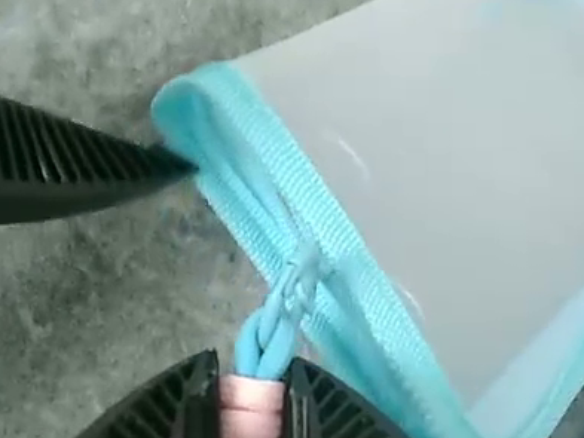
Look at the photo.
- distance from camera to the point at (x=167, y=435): 10.7 cm
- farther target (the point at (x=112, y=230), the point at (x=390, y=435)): the point at (x=112, y=230)
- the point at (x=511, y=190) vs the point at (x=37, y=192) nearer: the point at (x=37, y=192)
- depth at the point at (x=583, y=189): 25.9 cm
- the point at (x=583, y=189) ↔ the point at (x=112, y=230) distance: 18.1 cm
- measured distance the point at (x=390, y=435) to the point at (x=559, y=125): 19.1 cm
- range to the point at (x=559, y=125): 26.1 cm
